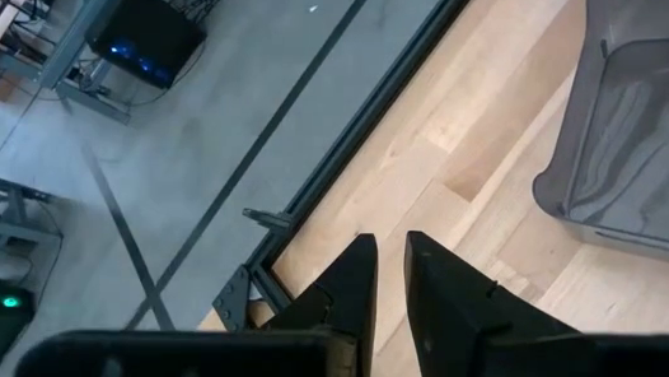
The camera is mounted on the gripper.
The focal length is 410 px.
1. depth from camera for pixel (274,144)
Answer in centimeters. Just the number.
197.3
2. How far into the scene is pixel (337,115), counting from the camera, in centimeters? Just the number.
179.1
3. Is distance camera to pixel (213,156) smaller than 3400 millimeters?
yes
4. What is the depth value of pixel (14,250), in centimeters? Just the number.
308.0
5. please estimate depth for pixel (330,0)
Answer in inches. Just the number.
83.3
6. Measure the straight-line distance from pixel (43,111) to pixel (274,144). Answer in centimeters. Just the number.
332.2
